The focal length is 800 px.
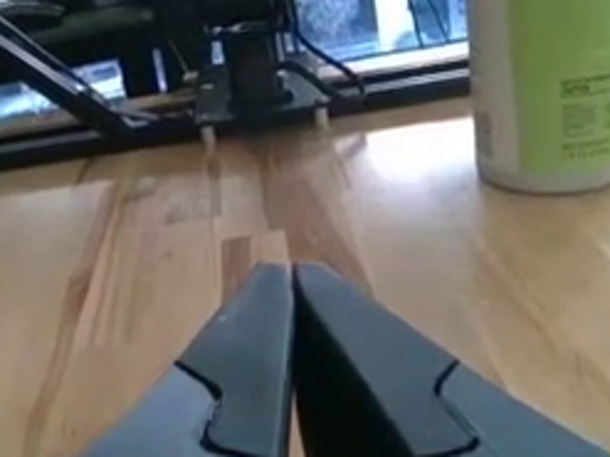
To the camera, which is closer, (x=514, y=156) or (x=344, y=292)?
(x=344, y=292)

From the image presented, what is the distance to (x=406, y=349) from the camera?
80mm

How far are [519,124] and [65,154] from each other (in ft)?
1.388

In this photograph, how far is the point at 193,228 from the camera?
1.871 ft

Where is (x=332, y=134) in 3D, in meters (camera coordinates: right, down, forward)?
(0.023, -0.084, 0.706)

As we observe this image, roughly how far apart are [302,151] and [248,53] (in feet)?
0.403

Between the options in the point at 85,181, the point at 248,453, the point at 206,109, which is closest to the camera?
the point at 248,453

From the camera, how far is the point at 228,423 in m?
0.064

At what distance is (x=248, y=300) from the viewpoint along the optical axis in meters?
0.090

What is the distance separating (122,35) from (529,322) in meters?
0.796

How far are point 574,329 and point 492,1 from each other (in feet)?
0.707

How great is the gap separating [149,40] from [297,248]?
0.657 metres

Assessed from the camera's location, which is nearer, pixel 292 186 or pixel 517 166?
pixel 517 166

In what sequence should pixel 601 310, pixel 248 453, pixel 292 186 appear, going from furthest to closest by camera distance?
1. pixel 292 186
2. pixel 601 310
3. pixel 248 453

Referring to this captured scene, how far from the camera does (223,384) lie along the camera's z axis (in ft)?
0.231

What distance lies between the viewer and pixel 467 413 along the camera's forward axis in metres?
0.068

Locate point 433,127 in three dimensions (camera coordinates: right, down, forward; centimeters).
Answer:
(10.8, -8.8, 69.3)

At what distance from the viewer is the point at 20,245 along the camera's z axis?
58.1 centimetres

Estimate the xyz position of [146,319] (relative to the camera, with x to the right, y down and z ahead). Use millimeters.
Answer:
(-93, 53, 468)

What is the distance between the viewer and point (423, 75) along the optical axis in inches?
30.53

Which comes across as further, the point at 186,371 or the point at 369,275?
the point at 369,275

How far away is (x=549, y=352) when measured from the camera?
0.399 metres

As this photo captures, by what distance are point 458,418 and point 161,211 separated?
21.71 inches
